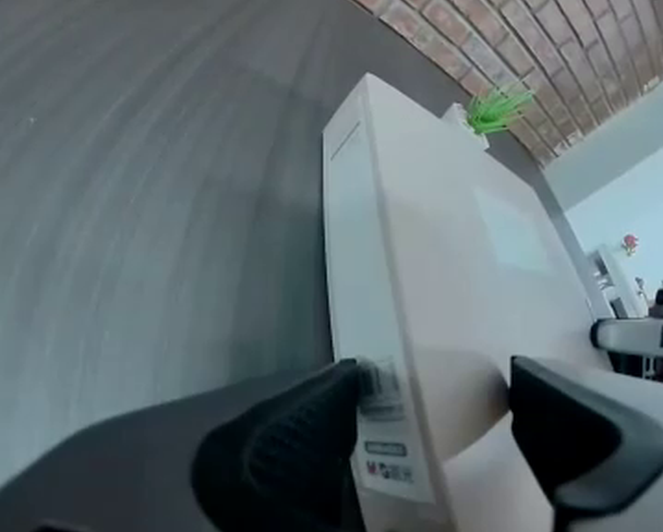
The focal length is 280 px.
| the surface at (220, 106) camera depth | 6.3 inches |
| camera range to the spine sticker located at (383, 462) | 3.3 inches |
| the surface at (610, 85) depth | 15.7 inches |
